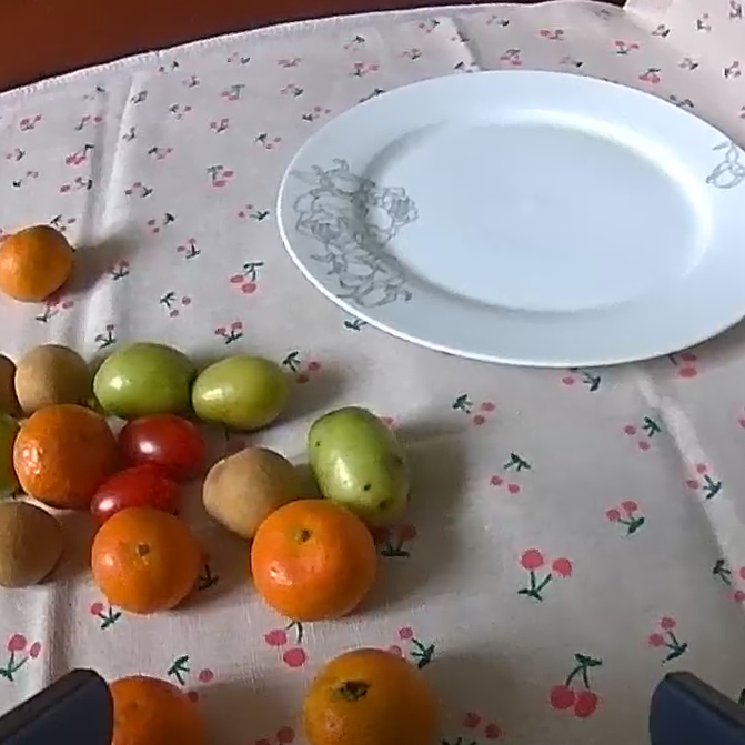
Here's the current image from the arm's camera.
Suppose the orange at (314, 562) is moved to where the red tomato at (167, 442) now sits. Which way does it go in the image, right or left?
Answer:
left
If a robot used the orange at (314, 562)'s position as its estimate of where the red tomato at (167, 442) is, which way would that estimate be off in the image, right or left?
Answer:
right
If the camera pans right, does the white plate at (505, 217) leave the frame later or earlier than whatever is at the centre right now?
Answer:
later
